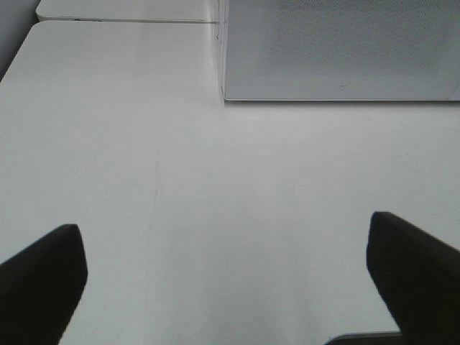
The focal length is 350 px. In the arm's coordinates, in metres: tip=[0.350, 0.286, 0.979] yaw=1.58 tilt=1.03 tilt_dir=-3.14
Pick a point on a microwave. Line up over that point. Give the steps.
Microwave: pixel (284, 49)
Where the gripper would land: below the picture
Offset right in the picture ~ 0.079 m
Offset up in the picture ~ 0.342 m
Picture right, in the arm's axes = (cos(yaw), sin(yaw)) = (cos(1.58), sin(1.58)) = (-0.009, 1.000)
Picture up, in the arm's axes = (-sin(yaw), cos(yaw)) = (-1.000, -0.009)
Move = offset right * picture right + offset up * picture up = 0.079 * (-0.009, 1.000) + 0.342 * (-1.000, -0.009) = (-0.343, 0.076) m
Goal = tip + move = (0.350, 0.286) + (-0.343, 0.076) = (0.007, 0.362) m
Length of the move = sqrt((-0.343)**2 + 0.076**2) = 0.351 m
Lined up already (within 0.02 m)? 0.351 >= 0.02, so no
